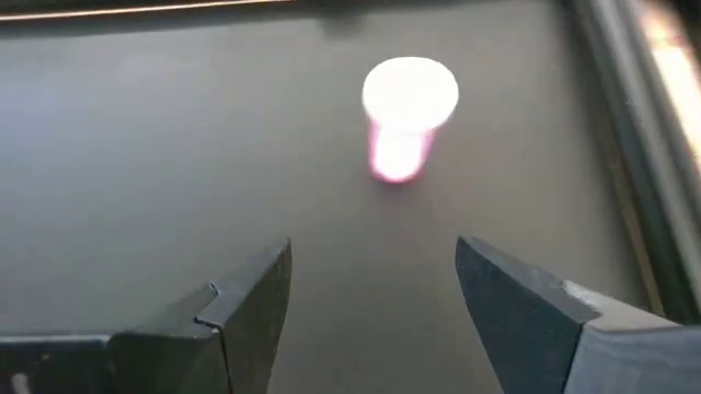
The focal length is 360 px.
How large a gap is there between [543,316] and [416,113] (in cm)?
7.1

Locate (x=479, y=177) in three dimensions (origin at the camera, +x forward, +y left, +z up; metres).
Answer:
(0.168, -0.062, 0.009)

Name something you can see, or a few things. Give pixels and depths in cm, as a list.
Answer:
- pink bottle [404, 124]: 11.5 cm

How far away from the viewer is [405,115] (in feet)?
0.379

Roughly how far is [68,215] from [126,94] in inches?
2.76

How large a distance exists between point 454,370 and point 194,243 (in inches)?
4.97

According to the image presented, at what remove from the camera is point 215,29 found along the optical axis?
0.670 feet

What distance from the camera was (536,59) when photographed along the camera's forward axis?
18.6 cm

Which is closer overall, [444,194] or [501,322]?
[501,322]

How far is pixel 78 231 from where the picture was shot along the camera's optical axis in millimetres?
171

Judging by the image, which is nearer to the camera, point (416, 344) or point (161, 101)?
point (416, 344)

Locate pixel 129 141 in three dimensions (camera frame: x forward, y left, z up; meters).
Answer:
(0.185, 0.114, 0.028)

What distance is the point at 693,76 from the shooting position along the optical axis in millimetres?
168

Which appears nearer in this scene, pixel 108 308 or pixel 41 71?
pixel 108 308

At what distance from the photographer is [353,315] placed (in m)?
0.152

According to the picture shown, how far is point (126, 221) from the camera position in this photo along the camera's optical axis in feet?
0.562

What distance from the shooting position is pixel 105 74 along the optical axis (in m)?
0.199
